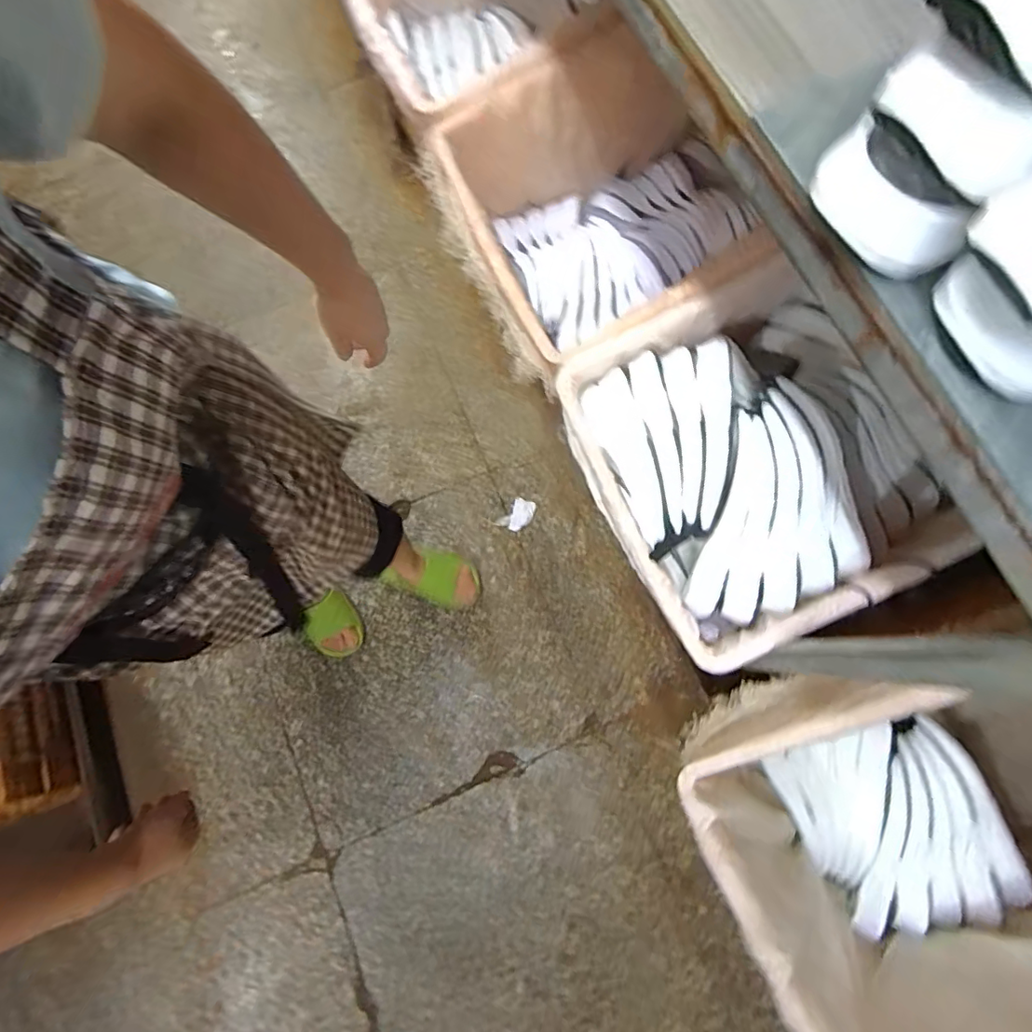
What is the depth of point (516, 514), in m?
1.255
